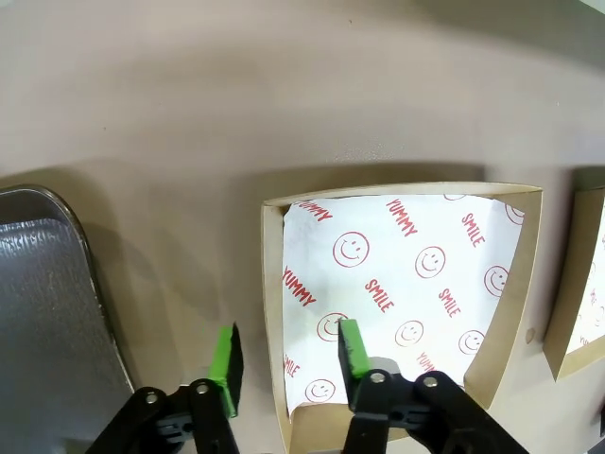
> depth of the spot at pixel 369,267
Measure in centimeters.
16.8 cm
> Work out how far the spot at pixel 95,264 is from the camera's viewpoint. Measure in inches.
6.0 in
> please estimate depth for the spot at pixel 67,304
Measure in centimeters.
15.2 cm
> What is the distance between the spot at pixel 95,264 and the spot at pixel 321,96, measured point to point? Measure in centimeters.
13.6 cm
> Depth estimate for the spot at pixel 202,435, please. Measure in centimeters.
7.3 cm
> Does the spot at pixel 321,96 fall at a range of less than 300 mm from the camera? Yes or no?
Yes
